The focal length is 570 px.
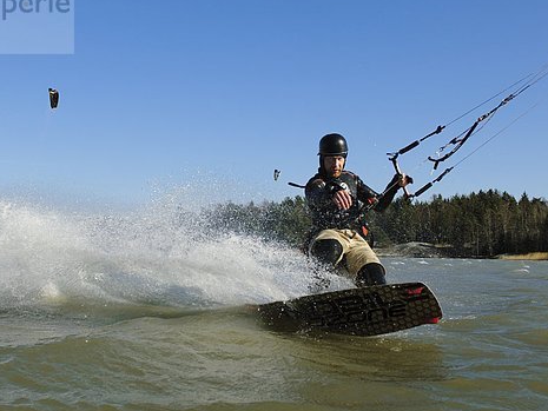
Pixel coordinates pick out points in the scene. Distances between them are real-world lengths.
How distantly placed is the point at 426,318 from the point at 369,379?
2063 millimetres

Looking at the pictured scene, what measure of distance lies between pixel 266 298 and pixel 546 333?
3674mm

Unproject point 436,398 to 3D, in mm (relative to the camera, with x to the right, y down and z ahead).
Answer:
(1085, 1293, 3885)

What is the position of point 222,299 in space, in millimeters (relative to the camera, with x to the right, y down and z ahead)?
(-823, 1495, 9046)

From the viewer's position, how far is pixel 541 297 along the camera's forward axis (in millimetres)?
11457

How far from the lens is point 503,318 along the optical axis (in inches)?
323

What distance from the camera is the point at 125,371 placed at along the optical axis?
4142mm

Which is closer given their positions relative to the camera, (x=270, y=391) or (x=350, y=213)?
(x=270, y=391)

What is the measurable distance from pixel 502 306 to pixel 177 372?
736 centimetres

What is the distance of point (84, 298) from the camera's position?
895 cm

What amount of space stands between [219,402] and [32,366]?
155 centimetres

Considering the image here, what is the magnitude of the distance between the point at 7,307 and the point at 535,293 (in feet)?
33.8

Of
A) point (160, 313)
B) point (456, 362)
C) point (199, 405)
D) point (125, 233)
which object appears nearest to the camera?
point (199, 405)

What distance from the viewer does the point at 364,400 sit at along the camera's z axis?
3.80 metres

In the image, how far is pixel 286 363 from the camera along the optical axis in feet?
15.7

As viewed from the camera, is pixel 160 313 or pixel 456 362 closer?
pixel 456 362

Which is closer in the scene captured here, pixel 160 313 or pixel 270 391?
pixel 270 391

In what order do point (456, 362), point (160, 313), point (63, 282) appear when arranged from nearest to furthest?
point (456, 362) < point (160, 313) < point (63, 282)

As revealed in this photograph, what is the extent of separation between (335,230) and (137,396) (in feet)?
14.9

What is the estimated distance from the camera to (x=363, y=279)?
284 inches

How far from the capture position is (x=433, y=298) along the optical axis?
6222 mm

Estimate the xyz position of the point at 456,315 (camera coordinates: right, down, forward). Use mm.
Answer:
(2761, 1661, 8801)

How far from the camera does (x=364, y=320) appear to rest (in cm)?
644
